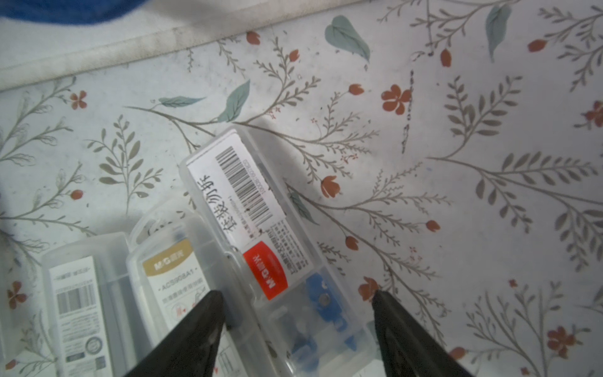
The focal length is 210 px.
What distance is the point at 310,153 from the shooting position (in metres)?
0.122

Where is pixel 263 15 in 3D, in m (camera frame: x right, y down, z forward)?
(-0.021, -0.095, 0.126)

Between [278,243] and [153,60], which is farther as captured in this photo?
[153,60]

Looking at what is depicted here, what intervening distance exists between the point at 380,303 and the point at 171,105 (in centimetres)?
15.1

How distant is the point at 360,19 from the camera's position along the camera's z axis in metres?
0.128

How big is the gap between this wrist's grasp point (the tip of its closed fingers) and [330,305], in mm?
18

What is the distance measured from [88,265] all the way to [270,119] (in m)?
0.119

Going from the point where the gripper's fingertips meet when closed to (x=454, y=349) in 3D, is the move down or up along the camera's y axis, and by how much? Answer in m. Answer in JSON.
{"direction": "down", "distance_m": 0.029}

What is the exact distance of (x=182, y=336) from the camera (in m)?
0.068

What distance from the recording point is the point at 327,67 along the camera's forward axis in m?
0.126

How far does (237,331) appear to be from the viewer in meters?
0.103

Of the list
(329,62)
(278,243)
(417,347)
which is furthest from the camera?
(329,62)

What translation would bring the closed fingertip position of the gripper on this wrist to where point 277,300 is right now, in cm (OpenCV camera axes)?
(-1.1, 0.2, 0.9)

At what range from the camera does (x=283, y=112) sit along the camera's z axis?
125mm

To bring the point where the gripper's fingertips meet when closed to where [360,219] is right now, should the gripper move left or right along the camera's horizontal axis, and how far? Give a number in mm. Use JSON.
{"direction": "right", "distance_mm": 34}

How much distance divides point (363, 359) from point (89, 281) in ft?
0.479

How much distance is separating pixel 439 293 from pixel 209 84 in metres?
0.172

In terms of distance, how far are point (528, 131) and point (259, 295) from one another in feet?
0.552

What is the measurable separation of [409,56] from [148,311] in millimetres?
191

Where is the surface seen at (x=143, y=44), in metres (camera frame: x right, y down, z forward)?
(-0.094, -0.079, 0.127)

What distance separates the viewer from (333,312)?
105 millimetres

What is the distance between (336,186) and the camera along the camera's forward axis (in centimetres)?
12.0

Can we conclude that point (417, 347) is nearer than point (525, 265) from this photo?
Yes

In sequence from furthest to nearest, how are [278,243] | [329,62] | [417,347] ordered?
[329,62] > [278,243] > [417,347]

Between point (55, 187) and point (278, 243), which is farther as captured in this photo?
point (55, 187)

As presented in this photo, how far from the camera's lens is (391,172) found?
119 millimetres

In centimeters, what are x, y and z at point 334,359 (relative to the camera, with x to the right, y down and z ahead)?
(1.9, 8.5, 10.9)
